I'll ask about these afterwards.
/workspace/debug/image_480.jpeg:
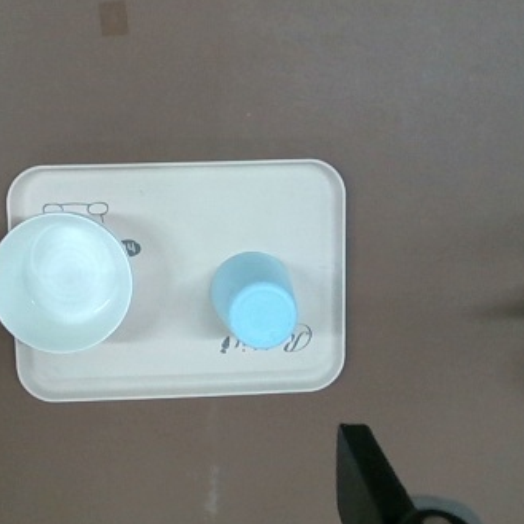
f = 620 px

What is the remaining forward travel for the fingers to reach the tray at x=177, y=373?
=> 411 mm
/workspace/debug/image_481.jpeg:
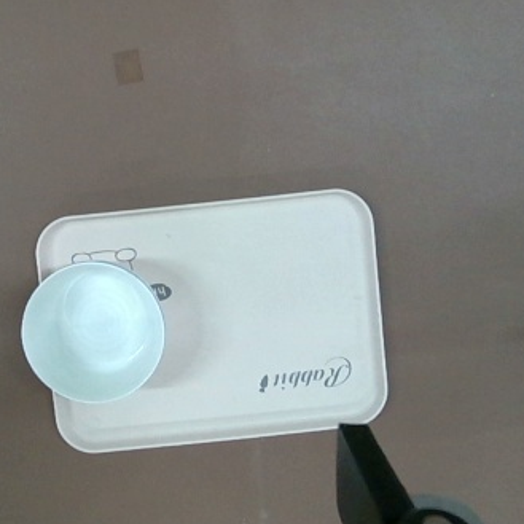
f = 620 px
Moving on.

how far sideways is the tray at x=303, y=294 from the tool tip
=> 108 mm right
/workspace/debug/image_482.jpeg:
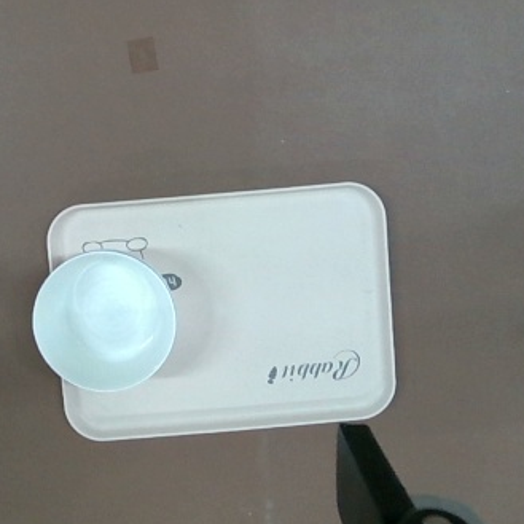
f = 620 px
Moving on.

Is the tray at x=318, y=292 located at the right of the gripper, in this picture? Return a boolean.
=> true
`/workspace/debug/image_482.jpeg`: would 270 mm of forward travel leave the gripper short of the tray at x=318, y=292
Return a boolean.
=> true
